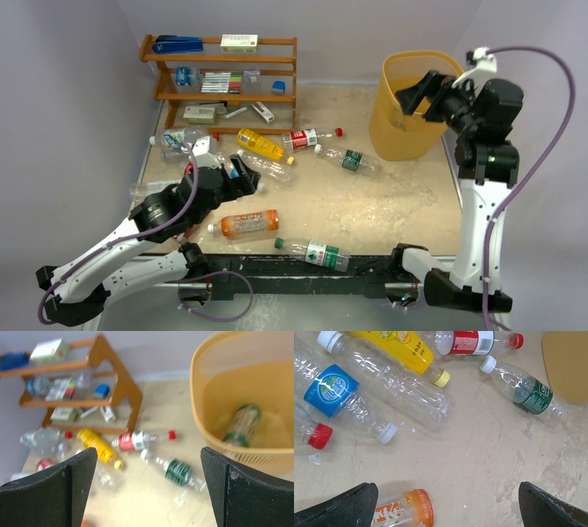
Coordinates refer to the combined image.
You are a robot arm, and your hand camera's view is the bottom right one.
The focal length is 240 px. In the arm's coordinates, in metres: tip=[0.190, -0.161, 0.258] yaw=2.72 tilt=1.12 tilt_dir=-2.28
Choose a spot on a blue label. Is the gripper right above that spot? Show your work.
Blue label: pixel (331, 390)
Where the gripper would land: (368, 492)
Error right in the picture ≈ -0.065 m
Error up in the picture ≈ 0.123 m
Picture right, in the arm's axes = (cos(yaw), sin(yaw)) = (cos(2.72), sin(2.72)) = (-0.912, 0.409)
Picture up, in the arm's axes = (-sin(yaw), cos(yaw)) = (-0.409, -0.912)
Move = error right · picture right + error up · picture up = -0.065 · (-0.912, 0.409) + 0.123 · (-0.409, -0.912) = (0.009, -0.139) m
Target = tip + move = (0.190, -0.161) + (0.009, -0.139) = (0.199, -0.300) m
Distance to move = √(0.009² + (-0.139)²) = 0.139 m
Lined up (within 0.02 m)? 0.139 ≥ 0.02, so no
